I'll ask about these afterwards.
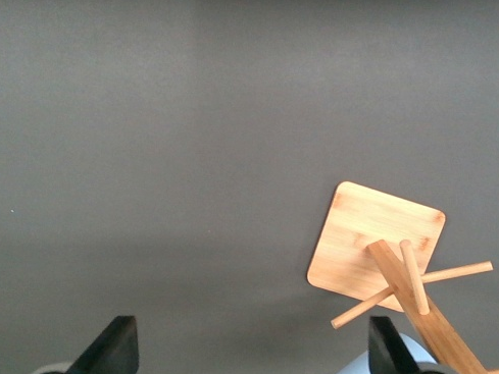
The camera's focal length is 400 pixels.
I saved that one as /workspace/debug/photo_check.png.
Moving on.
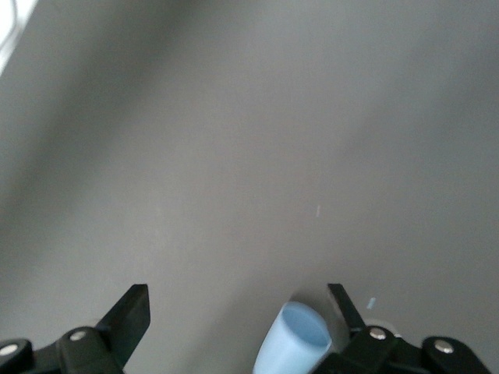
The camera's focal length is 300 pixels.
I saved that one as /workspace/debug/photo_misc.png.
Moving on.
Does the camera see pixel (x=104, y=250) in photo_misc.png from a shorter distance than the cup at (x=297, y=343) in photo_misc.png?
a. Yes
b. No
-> b
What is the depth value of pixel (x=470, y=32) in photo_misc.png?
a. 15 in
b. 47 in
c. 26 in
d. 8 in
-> a
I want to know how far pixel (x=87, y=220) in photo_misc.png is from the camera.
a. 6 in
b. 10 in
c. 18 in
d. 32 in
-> c
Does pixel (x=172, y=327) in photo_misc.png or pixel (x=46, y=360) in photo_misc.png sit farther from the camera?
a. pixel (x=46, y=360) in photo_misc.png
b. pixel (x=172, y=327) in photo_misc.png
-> b
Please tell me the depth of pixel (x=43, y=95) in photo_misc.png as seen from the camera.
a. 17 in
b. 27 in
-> a
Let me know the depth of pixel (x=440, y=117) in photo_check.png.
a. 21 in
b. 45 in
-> a
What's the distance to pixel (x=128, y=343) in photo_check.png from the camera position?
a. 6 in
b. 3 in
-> a
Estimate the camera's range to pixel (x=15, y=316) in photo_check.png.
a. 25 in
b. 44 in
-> a
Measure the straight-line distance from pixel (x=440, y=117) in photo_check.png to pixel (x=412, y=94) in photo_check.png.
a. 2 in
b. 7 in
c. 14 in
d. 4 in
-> a
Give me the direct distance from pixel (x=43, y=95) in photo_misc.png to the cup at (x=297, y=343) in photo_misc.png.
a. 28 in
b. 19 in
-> b
